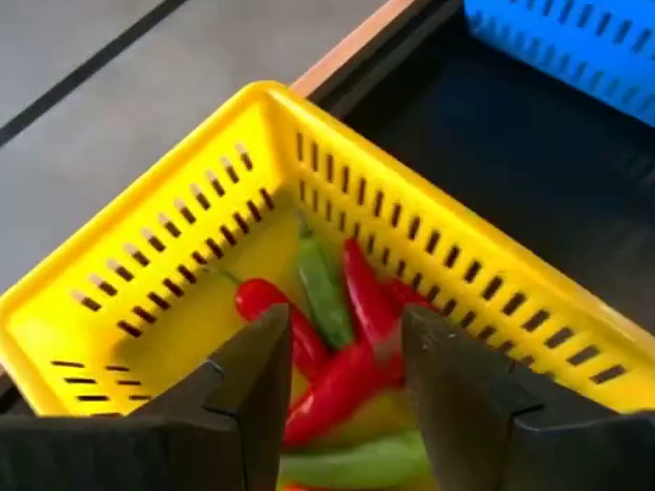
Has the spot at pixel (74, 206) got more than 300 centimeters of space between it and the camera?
no
